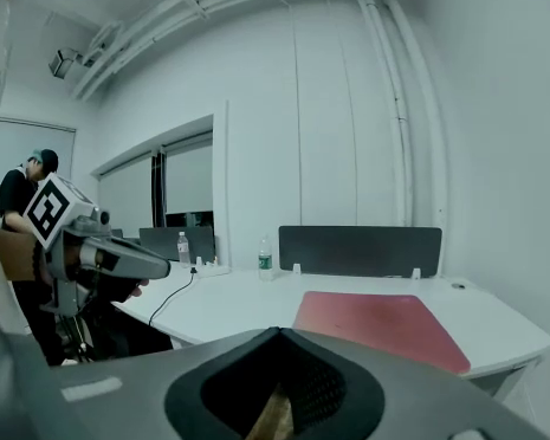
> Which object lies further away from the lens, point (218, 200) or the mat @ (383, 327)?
point (218, 200)
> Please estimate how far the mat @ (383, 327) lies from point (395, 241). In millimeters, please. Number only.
462
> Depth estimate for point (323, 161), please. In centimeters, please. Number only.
95.1
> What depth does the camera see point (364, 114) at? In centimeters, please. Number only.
86.8
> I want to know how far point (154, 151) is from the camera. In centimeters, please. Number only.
155.5
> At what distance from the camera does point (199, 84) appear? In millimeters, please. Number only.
1194
